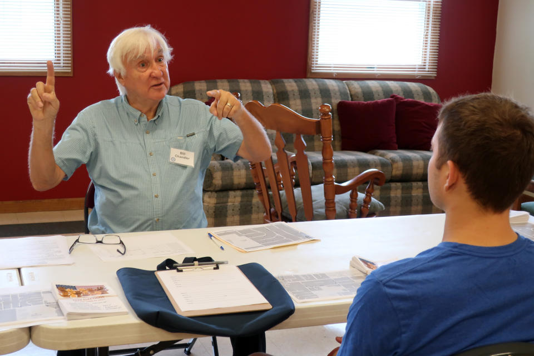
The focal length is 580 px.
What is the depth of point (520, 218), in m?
2.023
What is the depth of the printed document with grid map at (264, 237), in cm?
171.9
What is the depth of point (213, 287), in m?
1.255
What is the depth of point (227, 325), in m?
1.164
